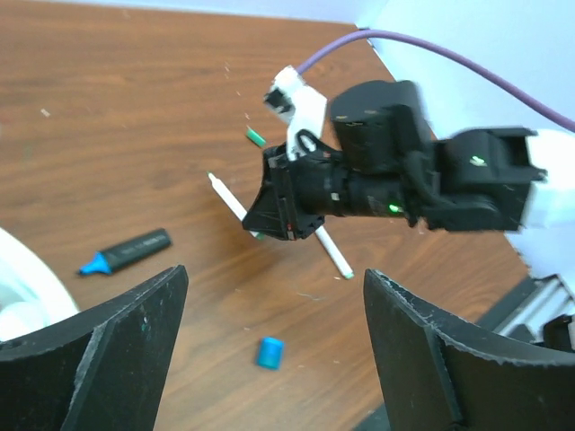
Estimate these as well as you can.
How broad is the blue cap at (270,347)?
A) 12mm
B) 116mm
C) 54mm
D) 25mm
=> D
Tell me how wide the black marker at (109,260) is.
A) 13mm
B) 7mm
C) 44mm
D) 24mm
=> D
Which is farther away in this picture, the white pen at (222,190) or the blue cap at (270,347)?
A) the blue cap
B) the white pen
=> B
